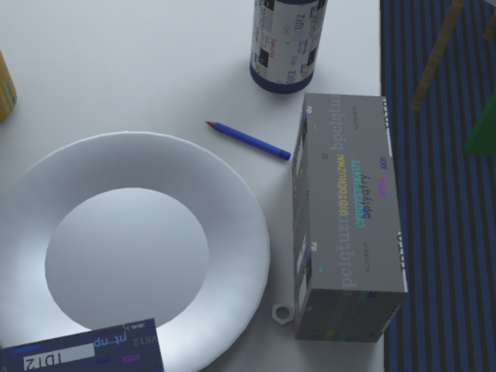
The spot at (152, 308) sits 0.507m from the camera.
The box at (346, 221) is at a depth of 0.449m.
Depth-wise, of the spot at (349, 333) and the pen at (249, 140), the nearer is the spot at (349, 333).
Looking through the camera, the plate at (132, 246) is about 0.534m away.
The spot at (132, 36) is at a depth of 0.662m.
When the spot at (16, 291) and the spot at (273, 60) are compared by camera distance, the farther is the spot at (273, 60).
